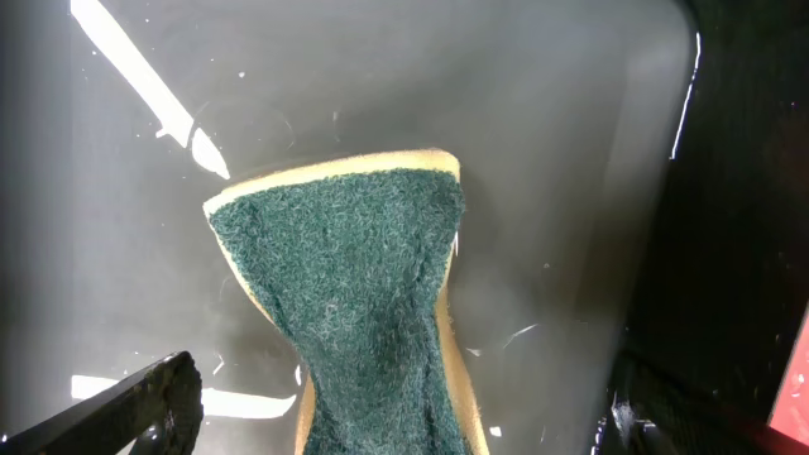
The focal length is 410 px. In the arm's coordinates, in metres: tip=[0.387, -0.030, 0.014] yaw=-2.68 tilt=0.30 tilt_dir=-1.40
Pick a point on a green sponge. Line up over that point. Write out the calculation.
Green sponge: at (360, 316)
Going straight down, the gripper lands at: (401, 373)
Gap right in the picture ~ -0.009 m
Gap up in the picture ~ 0.016 m
Picture right, in the arm's axes = (cos(yaw), sin(yaw)) = (cos(-2.68), sin(-2.68)) = (-0.895, -0.445)
Picture up, in the arm's axes = (-sin(yaw), cos(yaw)) = (0.445, -0.895)
Move = gap right * picture right + gap up * picture up = -0.009 * (-0.895, -0.445) + 0.016 * (0.445, -0.895) = (0.015, -0.010) m
Target = tip + move = (0.387, -0.030) + (0.015, -0.010) = (0.402, -0.040) m
Distance to move = sqrt(0.015**2 + (-0.010)**2) = 0.018 m
Lined up before moving (within 0.02 m)? 0.018 < 0.02, so yes
